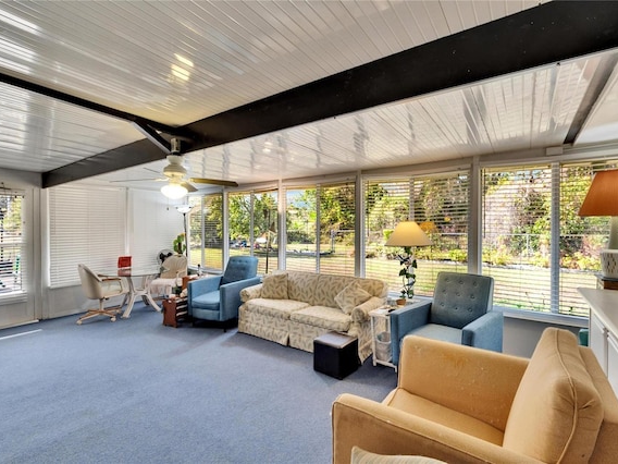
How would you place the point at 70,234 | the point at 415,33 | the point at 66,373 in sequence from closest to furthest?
1. the point at 415,33
2. the point at 66,373
3. the point at 70,234

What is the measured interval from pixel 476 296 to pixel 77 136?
415 cm

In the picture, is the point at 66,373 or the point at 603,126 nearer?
the point at 603,126

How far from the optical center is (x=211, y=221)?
6.36m

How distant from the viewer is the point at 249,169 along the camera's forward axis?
4270 mm

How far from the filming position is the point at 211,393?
2.62 meters

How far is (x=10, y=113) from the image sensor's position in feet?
7.50

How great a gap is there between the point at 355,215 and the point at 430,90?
3.03 meters

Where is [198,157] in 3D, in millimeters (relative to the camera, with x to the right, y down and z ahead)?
(-1237, -835, 3360)

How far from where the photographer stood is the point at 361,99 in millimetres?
1617

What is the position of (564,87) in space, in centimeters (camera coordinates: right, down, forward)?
(144, -82, 171)

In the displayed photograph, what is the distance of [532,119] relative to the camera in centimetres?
228

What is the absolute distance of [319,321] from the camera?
11.4 feet

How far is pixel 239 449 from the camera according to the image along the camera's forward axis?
195 cm

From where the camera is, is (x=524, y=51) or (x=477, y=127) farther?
(x=477, y=127)

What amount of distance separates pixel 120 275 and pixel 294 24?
529 centimetres

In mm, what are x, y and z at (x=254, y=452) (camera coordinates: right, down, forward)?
(-352, 1407, 1921)

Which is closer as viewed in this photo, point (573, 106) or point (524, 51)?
point (524, 51)

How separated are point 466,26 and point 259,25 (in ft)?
2.89

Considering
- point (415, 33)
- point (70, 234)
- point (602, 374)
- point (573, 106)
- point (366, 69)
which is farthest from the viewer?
point (70, 234)

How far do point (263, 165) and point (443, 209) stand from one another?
2351mm

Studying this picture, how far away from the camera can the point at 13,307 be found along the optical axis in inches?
179

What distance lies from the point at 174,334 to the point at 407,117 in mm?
3935
